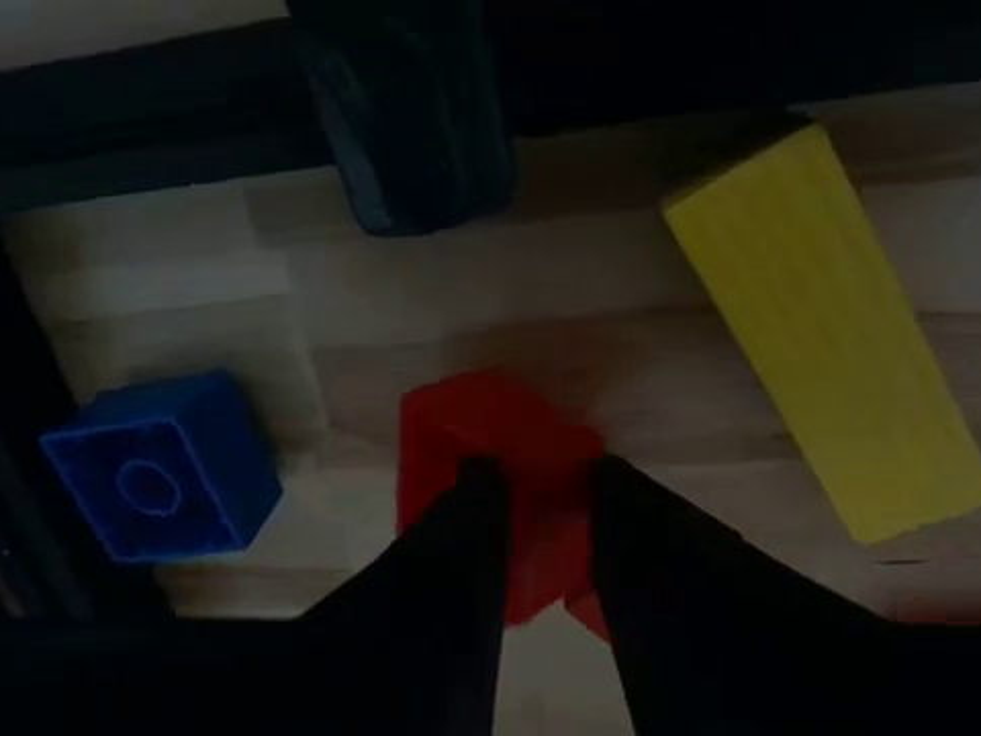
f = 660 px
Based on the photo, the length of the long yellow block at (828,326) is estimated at 74 mm.
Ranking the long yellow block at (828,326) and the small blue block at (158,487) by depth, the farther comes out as the small blue block.
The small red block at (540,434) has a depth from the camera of 120 mm.
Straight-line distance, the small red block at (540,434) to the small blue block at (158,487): 76 mm.
